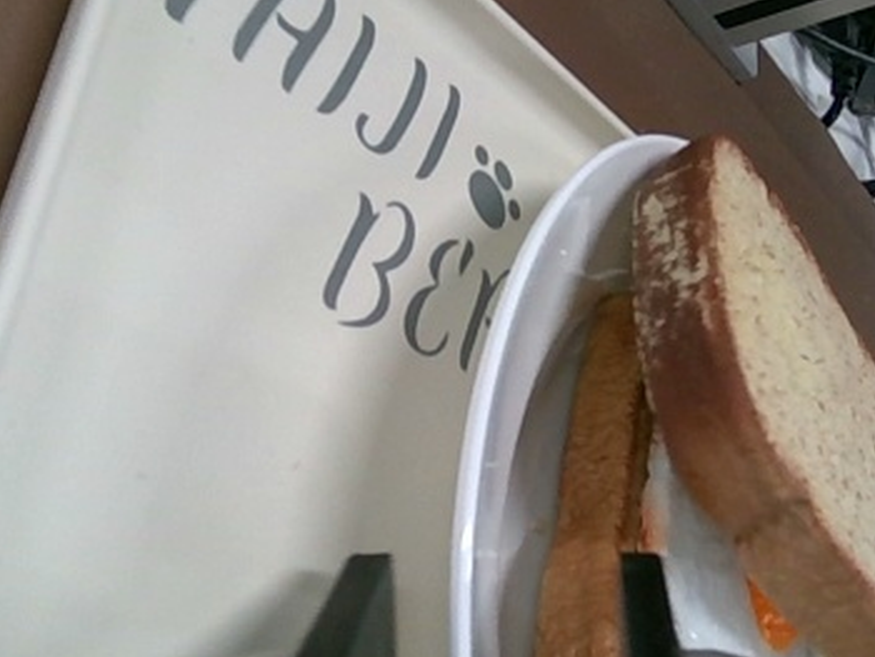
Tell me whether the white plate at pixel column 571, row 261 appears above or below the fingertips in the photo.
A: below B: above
B
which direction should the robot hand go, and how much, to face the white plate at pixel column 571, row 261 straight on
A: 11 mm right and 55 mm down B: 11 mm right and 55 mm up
B
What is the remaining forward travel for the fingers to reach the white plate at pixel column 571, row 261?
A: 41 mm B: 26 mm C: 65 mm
A
